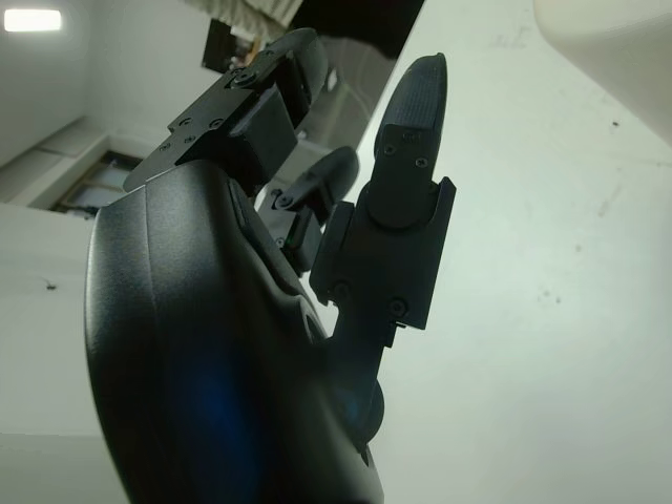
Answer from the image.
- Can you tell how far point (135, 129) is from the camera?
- About 2.523 m
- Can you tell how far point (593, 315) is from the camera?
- About 0.161 m
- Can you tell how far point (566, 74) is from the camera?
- About 0.197 m
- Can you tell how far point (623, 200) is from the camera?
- About 0.158 m
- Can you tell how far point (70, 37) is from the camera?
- About 1.969 m
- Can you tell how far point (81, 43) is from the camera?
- About 2.072 m
